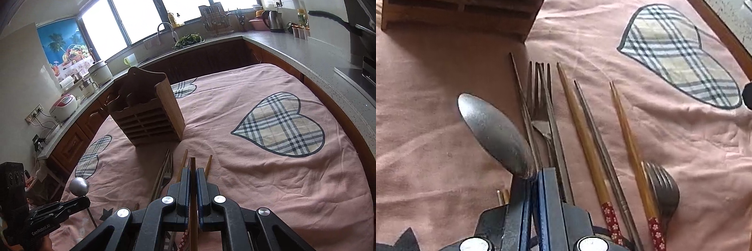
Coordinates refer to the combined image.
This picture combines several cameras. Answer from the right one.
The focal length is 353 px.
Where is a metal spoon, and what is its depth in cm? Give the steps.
Pixel: (496, 135)
Edge pixels: (481, 147), (512, 122)
Span in pixels = √((512 − 481)² + (147 − 122)²) = 40 px
Physical span ≈ 1.3 cm
Distance from the camera = focal length × physical span ÷ span in pixels = 353 × 1.3 ÷ 40 = 11.5 cm
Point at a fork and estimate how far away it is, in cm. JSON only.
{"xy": [541, 91], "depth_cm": 30.0}
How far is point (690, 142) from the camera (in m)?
0.324
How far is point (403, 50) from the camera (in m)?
0.276
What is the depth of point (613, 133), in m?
0.295
